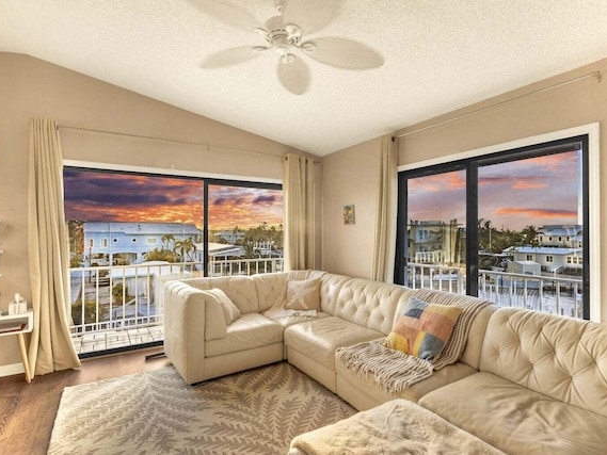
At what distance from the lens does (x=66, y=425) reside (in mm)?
2357

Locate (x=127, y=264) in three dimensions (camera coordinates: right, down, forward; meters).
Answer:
(-2.37, 0.50, 4.54)

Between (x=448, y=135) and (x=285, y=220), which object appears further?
(x=285, y=220)

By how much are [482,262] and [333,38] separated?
2384 mm

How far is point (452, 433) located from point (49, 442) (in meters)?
2.46

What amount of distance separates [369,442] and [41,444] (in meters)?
2.16

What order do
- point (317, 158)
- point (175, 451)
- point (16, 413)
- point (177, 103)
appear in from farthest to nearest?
point (317, 158) → point (177, 103) → point (16, 413) → point (175, 451)

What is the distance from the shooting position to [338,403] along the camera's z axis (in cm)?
254

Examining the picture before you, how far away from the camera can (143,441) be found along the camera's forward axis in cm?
217

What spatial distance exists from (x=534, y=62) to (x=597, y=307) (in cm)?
175

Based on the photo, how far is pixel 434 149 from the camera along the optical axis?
3300 mm

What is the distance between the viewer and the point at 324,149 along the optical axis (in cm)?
466

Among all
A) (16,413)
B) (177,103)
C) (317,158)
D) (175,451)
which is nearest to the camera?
(175,451)

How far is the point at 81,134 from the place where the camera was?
3475 millimetres

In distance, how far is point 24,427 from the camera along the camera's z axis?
236 cm

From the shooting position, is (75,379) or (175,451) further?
(75,379)

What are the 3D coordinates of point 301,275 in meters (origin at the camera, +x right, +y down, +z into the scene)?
(-0.02, 0.62, 4.24)

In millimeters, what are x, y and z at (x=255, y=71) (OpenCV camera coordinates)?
(-418, -1373, 2920)

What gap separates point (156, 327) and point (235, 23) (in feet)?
13.9

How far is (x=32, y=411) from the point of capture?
256cm

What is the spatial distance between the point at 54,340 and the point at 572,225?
15.3 ft

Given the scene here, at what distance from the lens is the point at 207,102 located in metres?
3.72
